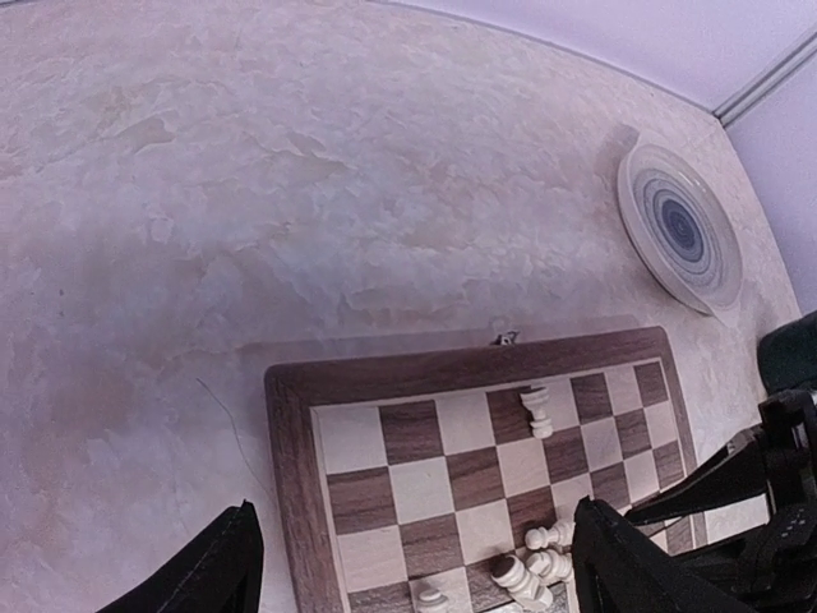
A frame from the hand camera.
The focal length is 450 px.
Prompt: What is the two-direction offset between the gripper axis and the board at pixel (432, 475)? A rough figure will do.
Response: 1 cm right / 8 cm down

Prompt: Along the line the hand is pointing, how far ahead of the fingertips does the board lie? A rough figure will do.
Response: around 9 cm

